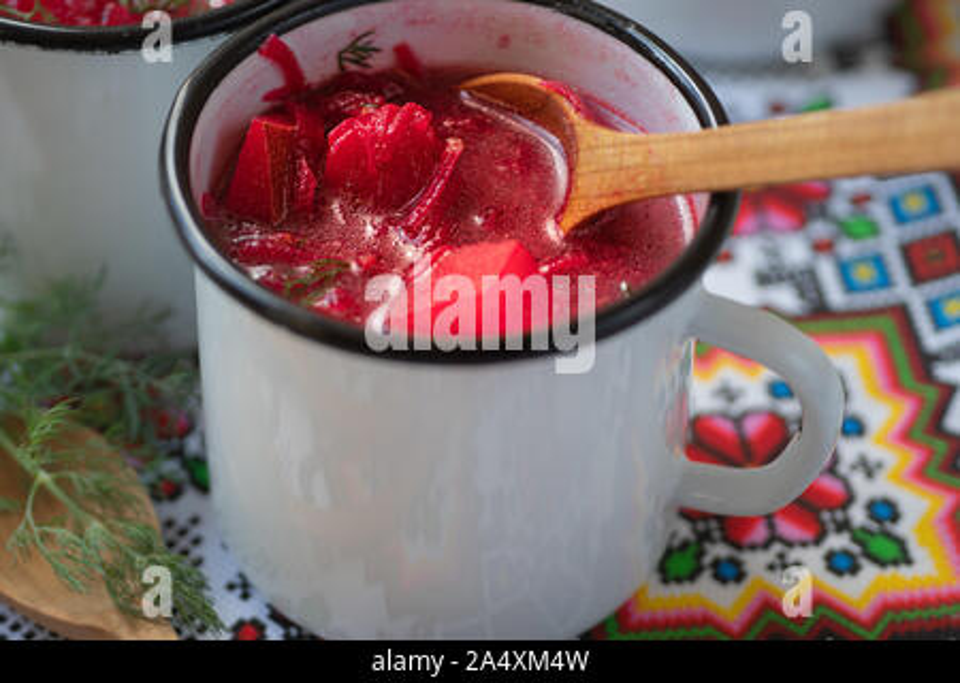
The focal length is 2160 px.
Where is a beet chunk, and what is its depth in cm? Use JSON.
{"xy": [483, 291], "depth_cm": 34.6}
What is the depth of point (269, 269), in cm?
36.5
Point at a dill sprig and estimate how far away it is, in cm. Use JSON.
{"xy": [316, 278], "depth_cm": 36.2}
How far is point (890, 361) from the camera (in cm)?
43.1
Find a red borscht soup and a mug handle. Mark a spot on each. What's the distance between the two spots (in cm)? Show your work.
Red borscht soup: pixel (421, 193), depth ≈ 38.0 cm
Mug handle: pixel (805, 387), depth ≈ 36.0 cm
Gap in the image plane ≈ 7.3 cm
Depth gap = 38.0 - 36.0 = 2.0 cm
Total distance = √(gap in the image plane² + depth gap²) = √(7.3² + 2.0²) = 7.6 cm
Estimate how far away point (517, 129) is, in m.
0.396
